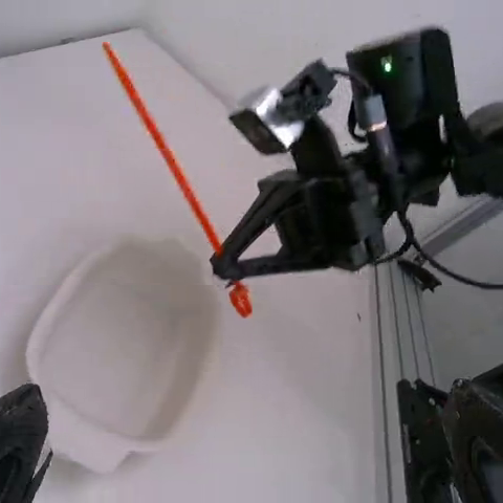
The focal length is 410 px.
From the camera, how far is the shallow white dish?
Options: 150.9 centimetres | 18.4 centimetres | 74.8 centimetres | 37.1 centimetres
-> 37.1 centimetres
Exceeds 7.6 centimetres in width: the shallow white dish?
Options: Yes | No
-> Yes
